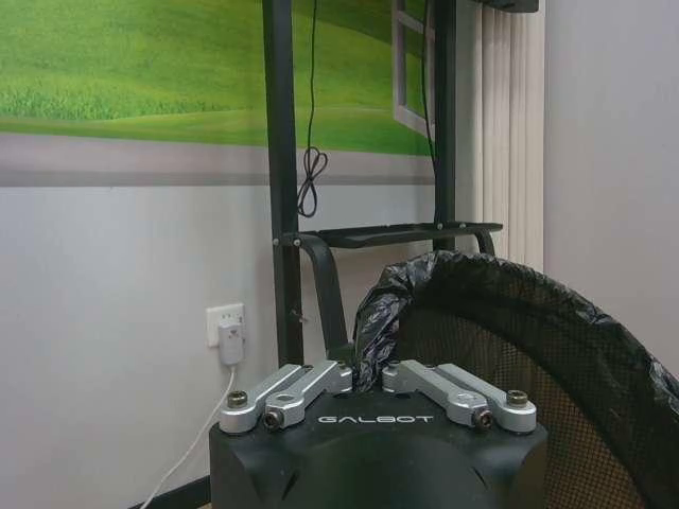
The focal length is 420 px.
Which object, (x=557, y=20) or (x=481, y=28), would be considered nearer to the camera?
(x=481, y=28)

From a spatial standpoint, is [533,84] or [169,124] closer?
[169,124]

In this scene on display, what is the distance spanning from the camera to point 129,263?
2.541ft

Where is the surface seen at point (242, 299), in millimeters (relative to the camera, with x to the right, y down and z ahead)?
(-219, 87, 919)

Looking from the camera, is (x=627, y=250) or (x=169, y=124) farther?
(x=627, y=250)

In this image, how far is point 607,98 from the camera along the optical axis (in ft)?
4.028

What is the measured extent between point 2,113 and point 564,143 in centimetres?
143.1

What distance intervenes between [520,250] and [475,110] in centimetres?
46.3

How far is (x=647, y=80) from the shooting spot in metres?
1.151

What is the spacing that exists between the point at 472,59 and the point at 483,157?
0.864 ft

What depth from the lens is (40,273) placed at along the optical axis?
69.3 centimetres

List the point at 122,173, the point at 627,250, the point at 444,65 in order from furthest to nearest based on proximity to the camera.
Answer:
the point at 627,250, the point at 444,65, the point at 122,173

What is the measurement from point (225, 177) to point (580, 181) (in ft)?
3.592

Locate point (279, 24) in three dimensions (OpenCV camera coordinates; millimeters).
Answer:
(-115, -433, 762)

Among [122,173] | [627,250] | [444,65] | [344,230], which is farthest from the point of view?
[627,250]

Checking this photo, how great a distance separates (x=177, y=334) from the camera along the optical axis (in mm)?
841

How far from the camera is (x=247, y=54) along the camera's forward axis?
87.4cm

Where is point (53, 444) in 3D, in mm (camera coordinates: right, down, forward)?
(-509, 326, 727)

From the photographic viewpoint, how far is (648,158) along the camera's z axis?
46.04 inches

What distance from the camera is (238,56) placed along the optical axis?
86.2 cm

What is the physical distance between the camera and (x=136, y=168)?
76.7 centimetres

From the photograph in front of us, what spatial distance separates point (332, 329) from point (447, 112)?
694mm

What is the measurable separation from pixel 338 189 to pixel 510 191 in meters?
0.564
